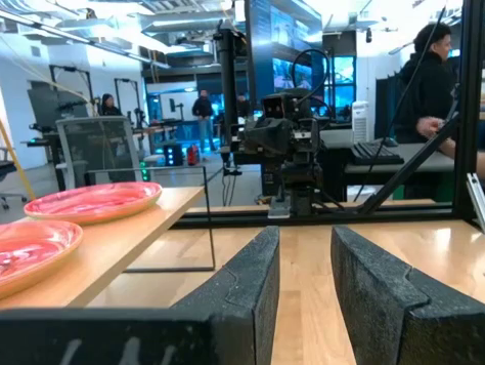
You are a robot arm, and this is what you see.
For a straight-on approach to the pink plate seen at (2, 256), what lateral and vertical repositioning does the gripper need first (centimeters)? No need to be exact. The move is 26 centimeters left and 10 centimeters down.
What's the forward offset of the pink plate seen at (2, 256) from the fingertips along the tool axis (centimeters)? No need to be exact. Approx. 16 centimeters.
